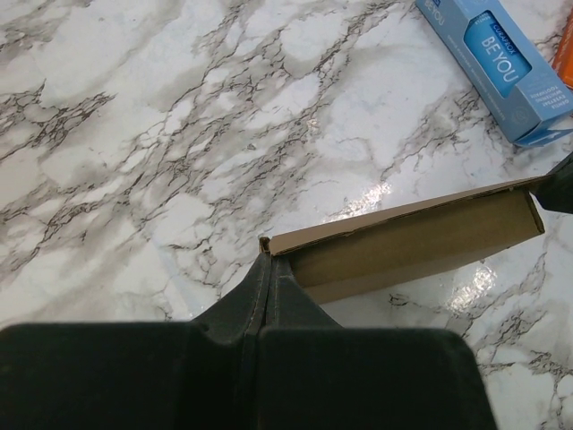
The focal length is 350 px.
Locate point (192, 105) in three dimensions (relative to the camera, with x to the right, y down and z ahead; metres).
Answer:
(-0.075, -0.089, 0.274)

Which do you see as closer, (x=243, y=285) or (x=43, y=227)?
(x=243, y=285)

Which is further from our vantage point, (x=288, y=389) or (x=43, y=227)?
(x=43, y=227)

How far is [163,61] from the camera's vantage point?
0.939 ft

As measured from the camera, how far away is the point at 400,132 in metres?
0.274

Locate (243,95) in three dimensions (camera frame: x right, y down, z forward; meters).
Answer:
(-0.037, -0.099, 0.279)

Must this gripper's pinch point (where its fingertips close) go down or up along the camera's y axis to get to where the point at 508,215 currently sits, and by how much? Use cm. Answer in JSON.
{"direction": "up", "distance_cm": 2.1}

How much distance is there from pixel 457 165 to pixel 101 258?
0.266m

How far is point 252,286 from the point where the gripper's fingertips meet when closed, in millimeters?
45

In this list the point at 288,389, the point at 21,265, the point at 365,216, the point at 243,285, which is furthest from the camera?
the point at 21,265

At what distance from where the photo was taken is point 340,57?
295 mm

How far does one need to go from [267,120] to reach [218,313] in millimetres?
212

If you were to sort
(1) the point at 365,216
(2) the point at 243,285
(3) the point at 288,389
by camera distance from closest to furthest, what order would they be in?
(3) the point at 288,389 → (2) the point at 243,285 → (1) the point at 365,216

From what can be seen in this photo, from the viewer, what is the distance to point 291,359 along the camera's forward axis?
0.031 m

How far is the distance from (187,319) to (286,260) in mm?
118

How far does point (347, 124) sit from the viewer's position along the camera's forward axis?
27.4cm

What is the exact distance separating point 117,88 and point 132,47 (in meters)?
0.041

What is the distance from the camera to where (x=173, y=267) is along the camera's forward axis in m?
0.233

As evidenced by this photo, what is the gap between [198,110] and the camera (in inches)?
10.73

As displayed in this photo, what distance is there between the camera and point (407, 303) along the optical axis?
232 mm

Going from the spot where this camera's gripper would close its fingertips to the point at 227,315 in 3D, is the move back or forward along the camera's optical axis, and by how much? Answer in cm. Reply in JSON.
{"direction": "back", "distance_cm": 6.6}

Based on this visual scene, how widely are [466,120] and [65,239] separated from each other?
1.026 ft

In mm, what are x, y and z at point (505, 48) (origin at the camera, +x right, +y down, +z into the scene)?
(170, -134, 273)

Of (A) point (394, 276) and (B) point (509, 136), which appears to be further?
(B) point (509, 136)

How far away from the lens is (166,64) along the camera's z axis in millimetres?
285

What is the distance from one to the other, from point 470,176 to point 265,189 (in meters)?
0.156

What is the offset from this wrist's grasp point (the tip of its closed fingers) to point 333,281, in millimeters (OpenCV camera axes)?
(26, 9, 6)
